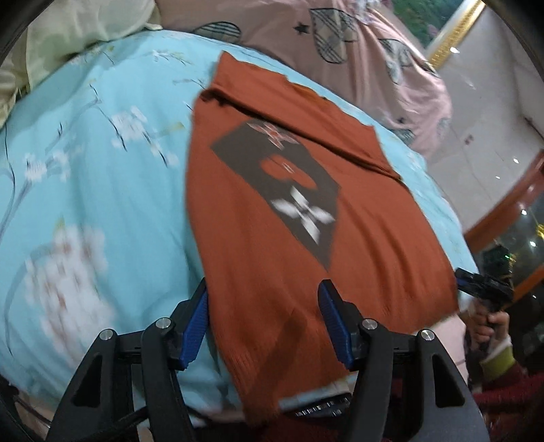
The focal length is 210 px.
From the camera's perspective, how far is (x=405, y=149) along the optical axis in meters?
0.70

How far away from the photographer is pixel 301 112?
1.137ft

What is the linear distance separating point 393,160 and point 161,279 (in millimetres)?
671

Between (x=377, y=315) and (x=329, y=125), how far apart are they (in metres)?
0.35

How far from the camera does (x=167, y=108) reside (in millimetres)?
207

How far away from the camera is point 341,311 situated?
0.09 m

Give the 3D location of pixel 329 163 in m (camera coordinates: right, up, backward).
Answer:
(0.092, 0.100, -0.295)

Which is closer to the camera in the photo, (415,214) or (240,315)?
(240,315)

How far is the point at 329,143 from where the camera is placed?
329mm

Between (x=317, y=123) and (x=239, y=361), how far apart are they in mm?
389

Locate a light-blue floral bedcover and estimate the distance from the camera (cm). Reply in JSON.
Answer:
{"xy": [102, 170], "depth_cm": 12.4}

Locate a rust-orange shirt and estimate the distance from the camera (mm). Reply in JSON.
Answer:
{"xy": [272, 211], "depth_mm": 172}

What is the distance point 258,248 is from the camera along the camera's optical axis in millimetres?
143

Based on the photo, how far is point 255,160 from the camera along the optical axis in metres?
0.20

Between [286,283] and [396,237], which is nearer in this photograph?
[286,283]

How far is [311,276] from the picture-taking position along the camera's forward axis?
0.499 feet

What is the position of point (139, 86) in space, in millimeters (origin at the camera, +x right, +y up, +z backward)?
(-183, 204, -206)

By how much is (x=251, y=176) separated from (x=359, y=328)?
15.3cm

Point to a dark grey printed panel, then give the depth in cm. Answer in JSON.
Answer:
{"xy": [282, 184], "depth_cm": 20.5}

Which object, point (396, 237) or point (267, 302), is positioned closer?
point (267, 302)
